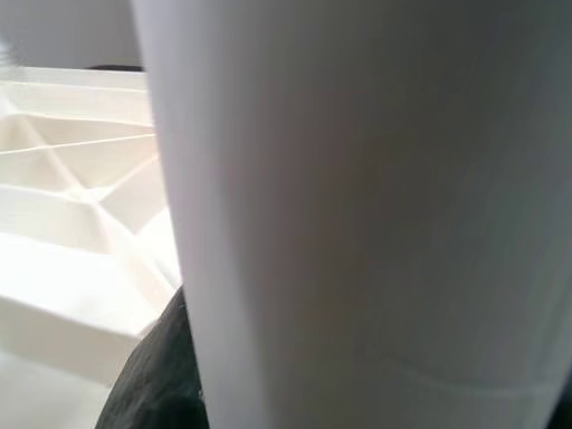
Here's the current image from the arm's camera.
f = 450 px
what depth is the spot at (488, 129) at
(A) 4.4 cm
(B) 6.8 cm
A
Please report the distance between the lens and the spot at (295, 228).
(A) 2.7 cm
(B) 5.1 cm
B
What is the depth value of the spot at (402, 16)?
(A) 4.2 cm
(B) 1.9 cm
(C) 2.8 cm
A
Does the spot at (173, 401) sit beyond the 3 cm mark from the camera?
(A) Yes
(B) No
A
